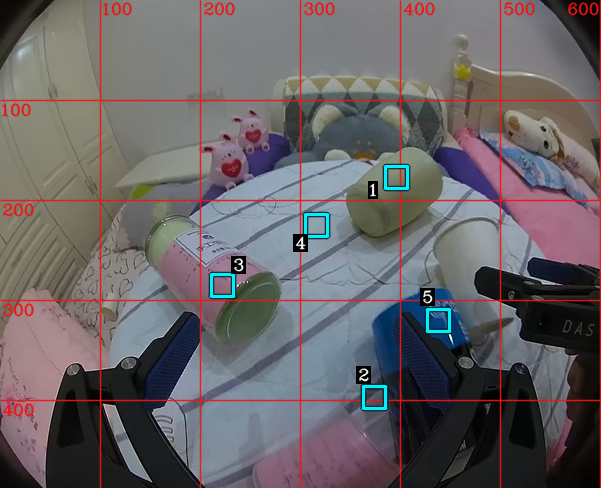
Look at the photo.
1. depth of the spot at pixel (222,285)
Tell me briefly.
Estimated at 5.6 in.
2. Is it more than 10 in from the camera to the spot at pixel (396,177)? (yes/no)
No
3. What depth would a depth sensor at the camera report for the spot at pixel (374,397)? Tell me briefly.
Approximately 5.3 in.
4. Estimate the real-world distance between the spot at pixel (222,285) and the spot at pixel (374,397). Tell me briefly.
5.3 in or so.
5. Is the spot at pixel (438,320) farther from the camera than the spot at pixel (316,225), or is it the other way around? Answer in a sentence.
I think the spot at pixel (316,225).
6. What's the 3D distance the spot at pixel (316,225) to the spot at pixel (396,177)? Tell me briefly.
Somewhere around 4.1 in.
